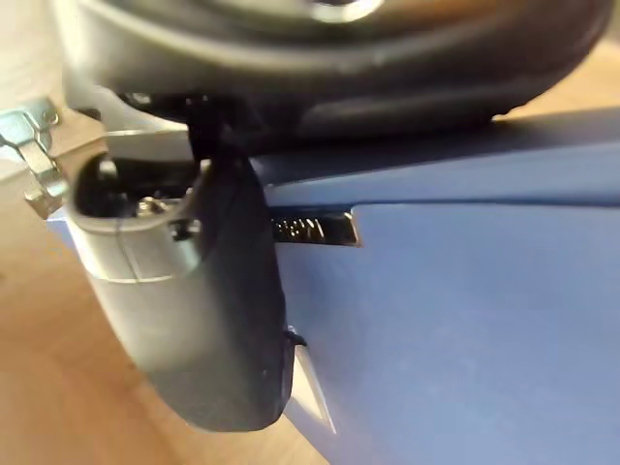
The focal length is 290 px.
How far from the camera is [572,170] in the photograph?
0.042 meters

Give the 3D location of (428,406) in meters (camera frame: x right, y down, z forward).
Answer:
(0.034, 0.052, 0.089)

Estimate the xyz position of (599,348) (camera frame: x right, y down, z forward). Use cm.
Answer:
(5.1, 2.0, 5.2)

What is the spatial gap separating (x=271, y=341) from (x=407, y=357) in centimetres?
3.9

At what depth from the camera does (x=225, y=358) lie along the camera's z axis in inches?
2.37

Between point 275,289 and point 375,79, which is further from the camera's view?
point 275,289

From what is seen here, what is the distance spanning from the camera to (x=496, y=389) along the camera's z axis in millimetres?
71

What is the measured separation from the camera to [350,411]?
0.118m

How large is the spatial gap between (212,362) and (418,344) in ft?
0.165

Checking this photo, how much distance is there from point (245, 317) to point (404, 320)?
0.129ft

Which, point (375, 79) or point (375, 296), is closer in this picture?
point (375, 79)

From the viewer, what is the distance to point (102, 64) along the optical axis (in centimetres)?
5.1

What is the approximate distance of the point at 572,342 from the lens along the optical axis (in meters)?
0.054

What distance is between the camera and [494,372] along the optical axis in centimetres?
6.8

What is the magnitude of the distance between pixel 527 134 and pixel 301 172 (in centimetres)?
4.4

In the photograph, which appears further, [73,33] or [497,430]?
[497,430]

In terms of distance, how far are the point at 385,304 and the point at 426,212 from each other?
0.028 meters

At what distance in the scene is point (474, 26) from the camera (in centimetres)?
4.2

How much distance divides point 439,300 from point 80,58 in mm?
85

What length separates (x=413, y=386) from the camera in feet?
0.286

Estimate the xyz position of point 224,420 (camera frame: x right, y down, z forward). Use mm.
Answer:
(-22, 44, 69)
